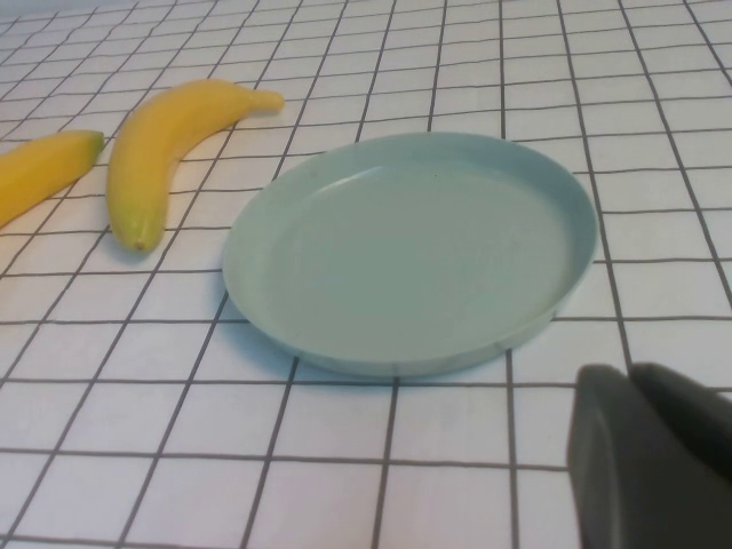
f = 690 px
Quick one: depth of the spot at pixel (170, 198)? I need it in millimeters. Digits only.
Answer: 450
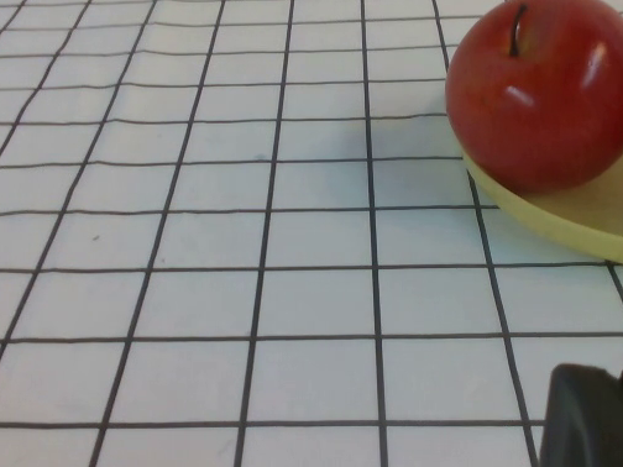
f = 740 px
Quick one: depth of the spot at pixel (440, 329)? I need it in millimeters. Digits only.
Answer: 286
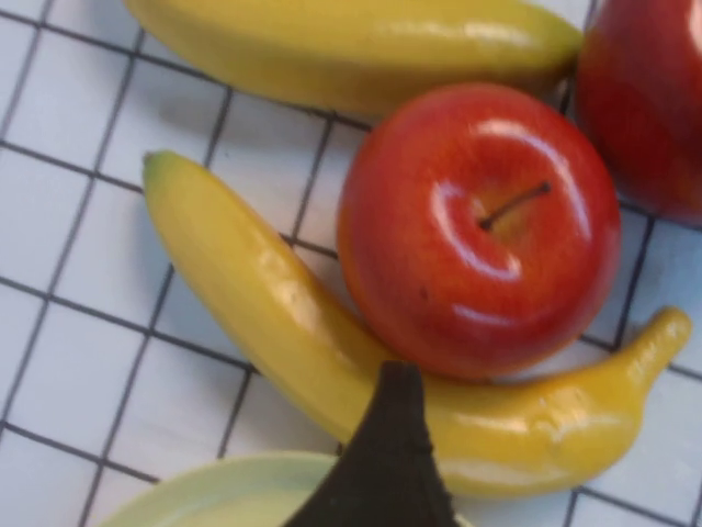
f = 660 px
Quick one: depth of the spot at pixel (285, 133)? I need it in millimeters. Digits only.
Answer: 258
